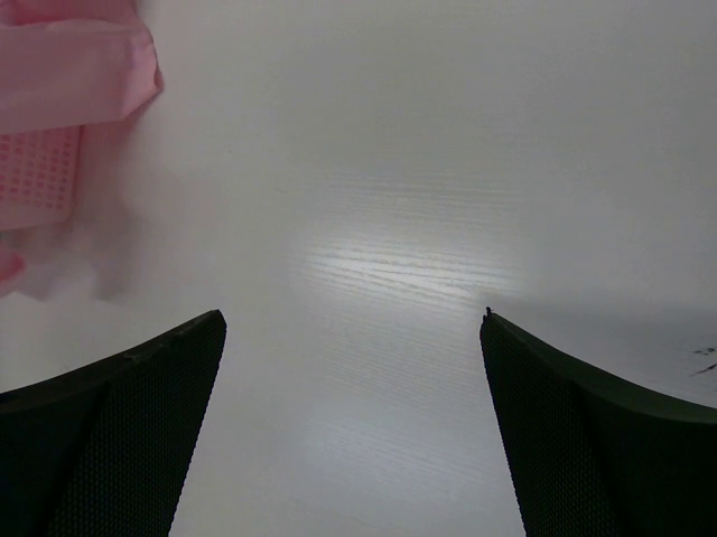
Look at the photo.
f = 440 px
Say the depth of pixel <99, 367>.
9.7 cm
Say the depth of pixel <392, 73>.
36.2 cm
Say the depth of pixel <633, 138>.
28.6 cm
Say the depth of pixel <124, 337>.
49.1 cm
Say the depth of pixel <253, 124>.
42.2 cm
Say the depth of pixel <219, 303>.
43.2 cm
